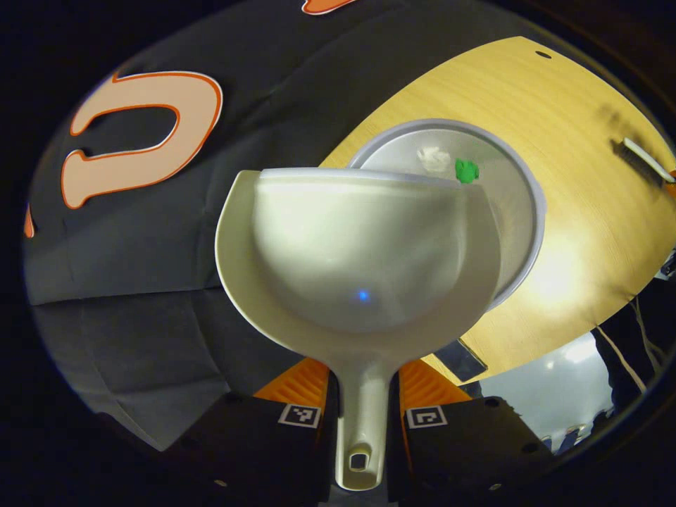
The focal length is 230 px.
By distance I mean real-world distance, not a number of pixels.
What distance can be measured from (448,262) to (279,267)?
0.117 m

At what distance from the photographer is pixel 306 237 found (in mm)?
150

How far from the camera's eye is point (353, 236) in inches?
5.82

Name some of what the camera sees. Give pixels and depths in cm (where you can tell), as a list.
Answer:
- green scrap (466, 170)
- pale crumpled scrap (432, 159)
- dustpan (360, 260): 14.9 cm
- garbage bin (522, 212)

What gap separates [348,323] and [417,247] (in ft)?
0.244

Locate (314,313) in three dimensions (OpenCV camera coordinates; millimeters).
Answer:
(-16, 45, 143)

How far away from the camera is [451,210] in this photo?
0.140m

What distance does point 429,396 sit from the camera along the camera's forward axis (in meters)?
0.074

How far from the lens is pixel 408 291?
14.2cm

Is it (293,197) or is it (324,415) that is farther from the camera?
(293,197)

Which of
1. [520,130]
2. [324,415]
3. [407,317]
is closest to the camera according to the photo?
[324,415]

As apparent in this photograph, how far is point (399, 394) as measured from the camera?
7.7 centimetres

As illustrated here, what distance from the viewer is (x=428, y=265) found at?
5.62 inches

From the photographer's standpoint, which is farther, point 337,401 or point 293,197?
point 293,197

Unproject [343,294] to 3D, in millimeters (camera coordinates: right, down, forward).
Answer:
(3, 31, 147)

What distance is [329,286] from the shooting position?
149 millimetres

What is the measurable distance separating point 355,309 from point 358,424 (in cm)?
8.4

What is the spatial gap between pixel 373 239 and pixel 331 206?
0.038m
